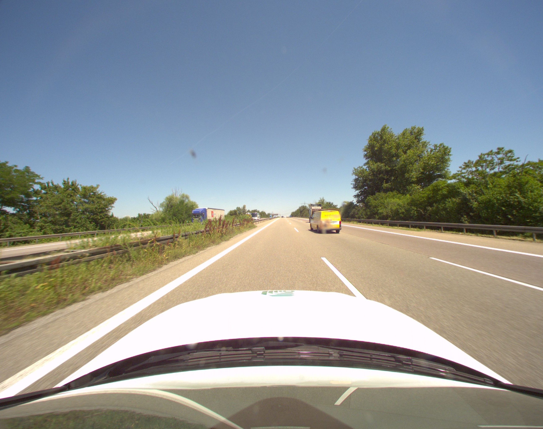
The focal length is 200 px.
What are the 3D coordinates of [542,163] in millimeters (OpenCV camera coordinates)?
(21633, -3992, 16422)

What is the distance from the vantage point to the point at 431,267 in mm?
5768

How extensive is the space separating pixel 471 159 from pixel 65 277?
2640 cm

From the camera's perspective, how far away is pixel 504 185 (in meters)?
14.0

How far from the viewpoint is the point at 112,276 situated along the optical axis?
4.86 metres

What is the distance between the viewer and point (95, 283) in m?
4.48

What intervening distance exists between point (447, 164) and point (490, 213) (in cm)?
2578

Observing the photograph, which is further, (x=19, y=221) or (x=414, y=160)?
(x=414, y=160)

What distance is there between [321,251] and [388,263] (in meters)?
2.69

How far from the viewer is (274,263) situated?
6.52m

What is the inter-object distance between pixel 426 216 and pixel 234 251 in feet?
69.4

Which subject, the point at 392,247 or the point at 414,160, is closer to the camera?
the point at 392,247

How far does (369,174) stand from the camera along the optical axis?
139 ft

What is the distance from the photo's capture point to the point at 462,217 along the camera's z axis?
56.2ft

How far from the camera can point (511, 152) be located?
16.6 meters

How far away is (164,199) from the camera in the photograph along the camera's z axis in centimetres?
5684

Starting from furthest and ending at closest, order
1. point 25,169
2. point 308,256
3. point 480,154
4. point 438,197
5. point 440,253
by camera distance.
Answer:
point 25,169
point 438,197
point 480,154
point 440,253
point 308,256

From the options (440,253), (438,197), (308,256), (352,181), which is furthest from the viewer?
(352,181)

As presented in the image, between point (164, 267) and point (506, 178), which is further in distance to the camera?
point (506, 178)

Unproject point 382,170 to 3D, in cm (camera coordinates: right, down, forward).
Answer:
(2142, -845, 4057)

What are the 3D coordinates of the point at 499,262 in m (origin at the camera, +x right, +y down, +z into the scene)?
(6.87, 1.49, 6.24)

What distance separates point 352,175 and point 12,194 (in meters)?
50.9

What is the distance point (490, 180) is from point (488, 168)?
213 cm
